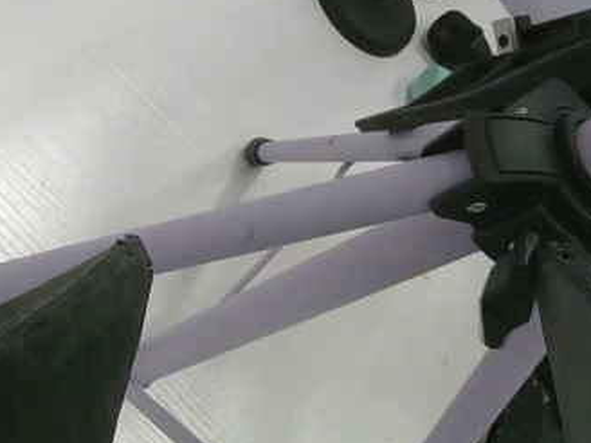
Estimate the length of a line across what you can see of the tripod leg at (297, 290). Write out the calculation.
Physical span: about 1.9 cm
Endpoints: (288, 268), (308, 319)
Span in pixels = sqrt((308 - 288)^2 + (319 - 268)^2) = 55 px
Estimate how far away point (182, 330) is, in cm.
29.5
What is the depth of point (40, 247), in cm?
36.2
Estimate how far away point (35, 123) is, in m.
0.385
